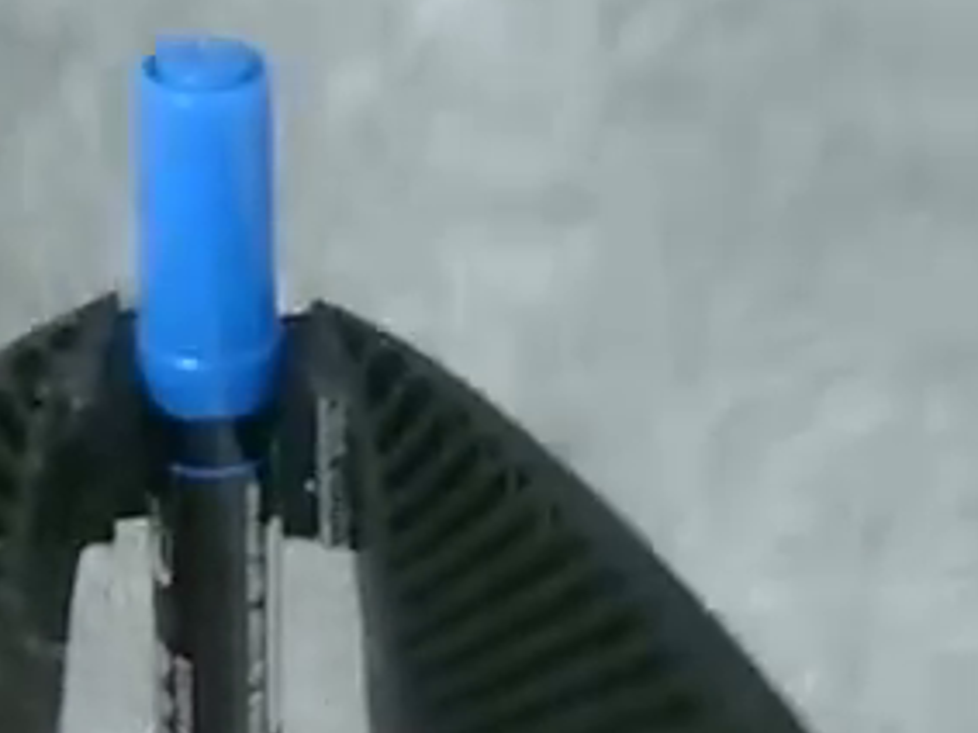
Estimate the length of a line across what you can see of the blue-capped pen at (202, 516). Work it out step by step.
Real size: about 1.0 cm
Opposite edges: (153, 516), (278, 516)
Size in pixels = 278 - 153 = 125 px
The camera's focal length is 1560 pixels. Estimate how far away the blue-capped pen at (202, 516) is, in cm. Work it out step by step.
Depth = focal length * real size / size in pixels = 1560 * 1.0 / 125 = 12.5 cm
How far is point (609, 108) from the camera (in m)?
0.193
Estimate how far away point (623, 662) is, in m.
0.092
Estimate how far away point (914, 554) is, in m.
0.202
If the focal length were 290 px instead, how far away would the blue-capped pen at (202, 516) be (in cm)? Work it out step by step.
Depth = focal length * real size / size in pixels = 290 * 1.0 / 125 = 2.3 cm
